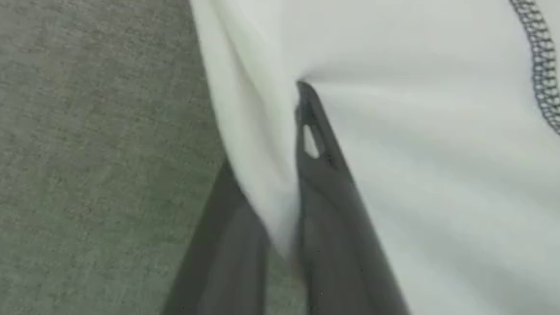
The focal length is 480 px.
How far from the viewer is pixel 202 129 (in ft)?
0.481

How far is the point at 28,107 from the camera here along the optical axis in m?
0.136

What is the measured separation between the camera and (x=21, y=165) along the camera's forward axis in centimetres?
13.7

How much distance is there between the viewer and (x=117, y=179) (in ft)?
0.469

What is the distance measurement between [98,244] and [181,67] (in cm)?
5.7

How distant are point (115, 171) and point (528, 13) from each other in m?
0.156

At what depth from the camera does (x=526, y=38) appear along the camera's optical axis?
17.0 centimetres

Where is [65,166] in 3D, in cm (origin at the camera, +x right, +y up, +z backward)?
(-6.3, -0.2, -14.0)

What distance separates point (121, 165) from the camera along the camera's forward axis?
0.466 feet

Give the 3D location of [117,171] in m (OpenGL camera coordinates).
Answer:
(-0.048, -0.004, -0.142)

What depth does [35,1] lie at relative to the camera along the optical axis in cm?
13.6

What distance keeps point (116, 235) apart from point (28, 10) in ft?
0.237

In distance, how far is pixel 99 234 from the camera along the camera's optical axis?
143 mm

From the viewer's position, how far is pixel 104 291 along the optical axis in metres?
0.144

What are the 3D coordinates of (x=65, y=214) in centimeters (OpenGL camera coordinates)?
(-6.2, -1.6, -14.1)
